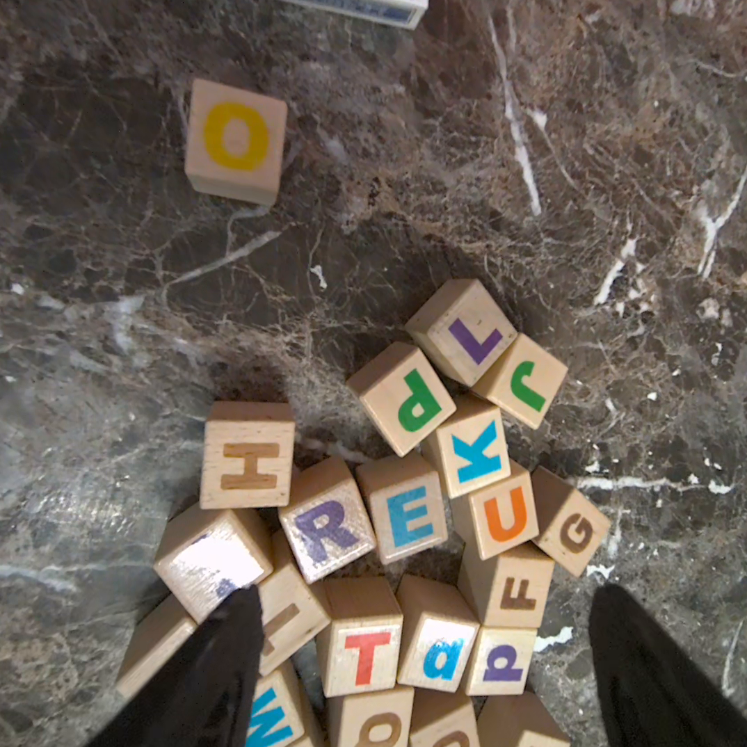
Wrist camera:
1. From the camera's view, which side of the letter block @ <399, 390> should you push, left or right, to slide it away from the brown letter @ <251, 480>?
left
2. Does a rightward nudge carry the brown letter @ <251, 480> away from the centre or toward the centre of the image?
toward the centre
